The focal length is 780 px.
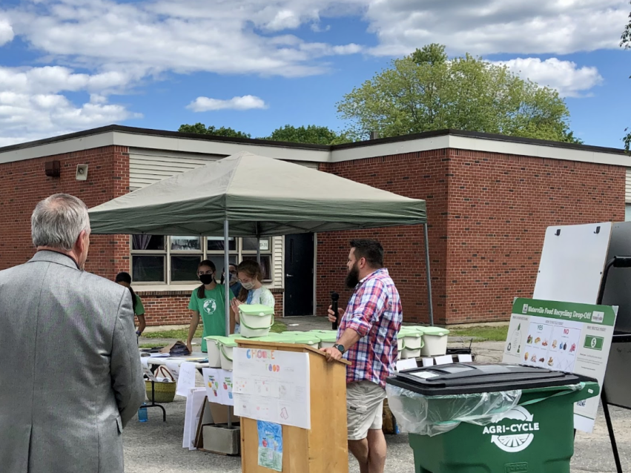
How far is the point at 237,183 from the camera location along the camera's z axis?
25.9ft

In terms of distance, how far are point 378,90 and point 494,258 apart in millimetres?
44741

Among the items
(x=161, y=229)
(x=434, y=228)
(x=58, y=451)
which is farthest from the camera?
(x=434, y=228)

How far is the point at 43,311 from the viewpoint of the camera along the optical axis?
295 cm

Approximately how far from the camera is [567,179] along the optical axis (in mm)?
18828

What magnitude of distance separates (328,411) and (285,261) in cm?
1399

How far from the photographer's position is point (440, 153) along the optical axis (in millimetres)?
16877

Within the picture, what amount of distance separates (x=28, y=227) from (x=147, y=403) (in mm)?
11017

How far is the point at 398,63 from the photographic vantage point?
200 ft

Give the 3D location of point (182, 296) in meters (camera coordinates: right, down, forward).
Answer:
(-2.92, 1.33, 17.19)

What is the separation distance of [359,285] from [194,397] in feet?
8.55

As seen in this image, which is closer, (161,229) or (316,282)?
(161,229)

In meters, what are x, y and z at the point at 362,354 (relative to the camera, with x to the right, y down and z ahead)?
(0.33, 0.83, 5.50)

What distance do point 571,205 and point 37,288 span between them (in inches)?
692

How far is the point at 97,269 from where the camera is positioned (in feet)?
54.6

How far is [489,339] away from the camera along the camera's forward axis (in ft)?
49.0

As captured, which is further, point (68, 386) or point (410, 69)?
point (410, 69)

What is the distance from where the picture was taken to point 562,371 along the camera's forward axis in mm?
4146

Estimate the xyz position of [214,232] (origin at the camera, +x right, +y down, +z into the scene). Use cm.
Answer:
(-140, -6, 1084)

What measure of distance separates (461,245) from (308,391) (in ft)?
41.1

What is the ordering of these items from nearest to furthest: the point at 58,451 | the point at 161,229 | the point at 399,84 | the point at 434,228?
the point at 58,451 < the point at 161,229 < the point at 434,228 < the point at 399,84

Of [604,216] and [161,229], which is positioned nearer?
[161,229]

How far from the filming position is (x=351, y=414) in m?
5.47
